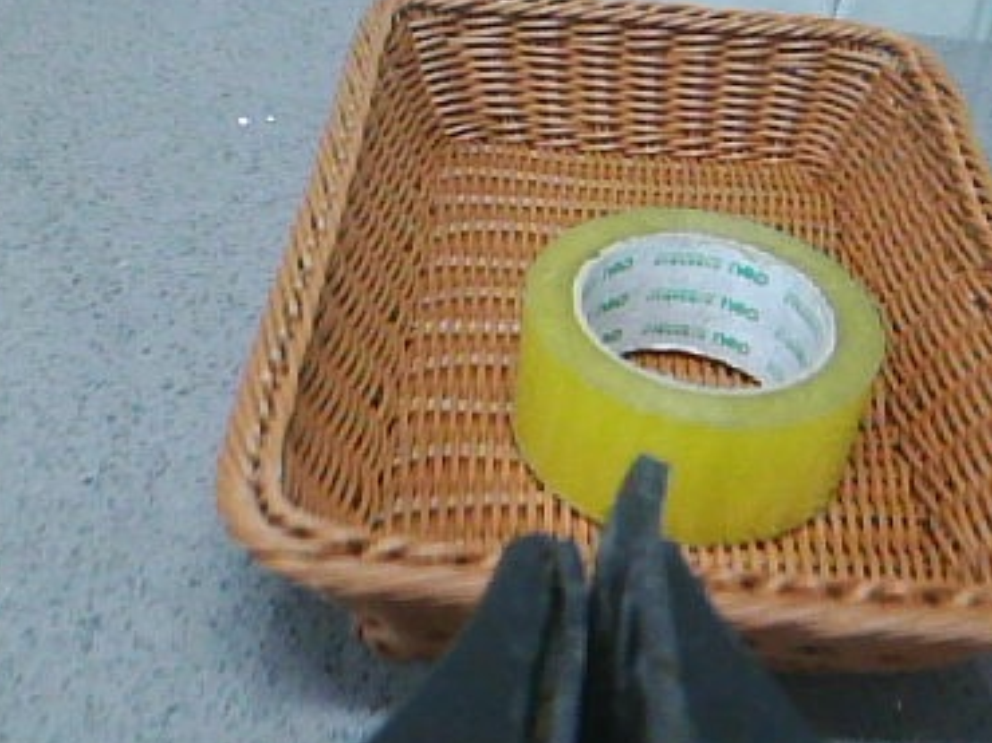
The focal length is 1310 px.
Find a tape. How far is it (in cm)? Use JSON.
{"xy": [725, 288], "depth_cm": 43.8}
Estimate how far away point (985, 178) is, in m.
0.488
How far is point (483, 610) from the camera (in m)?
0.103
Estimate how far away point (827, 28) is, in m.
0.572
